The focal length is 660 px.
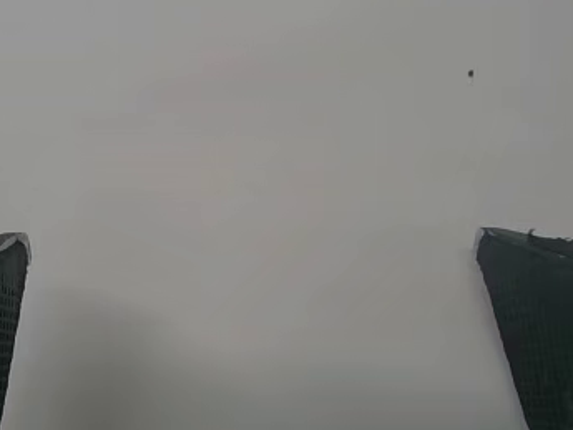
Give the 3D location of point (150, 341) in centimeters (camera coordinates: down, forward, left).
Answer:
(2.1, 10.8, 2.3)

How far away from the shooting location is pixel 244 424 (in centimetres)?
9.9

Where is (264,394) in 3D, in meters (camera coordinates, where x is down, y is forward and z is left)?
(0.027, 0.102, 0.003)

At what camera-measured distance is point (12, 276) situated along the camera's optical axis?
8.9 centimetres

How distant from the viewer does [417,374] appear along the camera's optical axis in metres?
0.104

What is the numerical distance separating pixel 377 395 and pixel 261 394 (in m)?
0.017

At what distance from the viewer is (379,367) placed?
105 mm

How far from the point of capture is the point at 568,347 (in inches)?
3.20

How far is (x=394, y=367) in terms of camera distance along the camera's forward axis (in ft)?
0.343

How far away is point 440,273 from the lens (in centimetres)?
11.5

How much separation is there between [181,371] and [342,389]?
2.5 cm

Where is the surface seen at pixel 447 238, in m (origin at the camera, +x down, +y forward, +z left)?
(0.004, 0.119, -0.027)

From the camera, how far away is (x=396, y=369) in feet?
0.342

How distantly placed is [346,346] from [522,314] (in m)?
0.027

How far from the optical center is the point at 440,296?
0.368ft
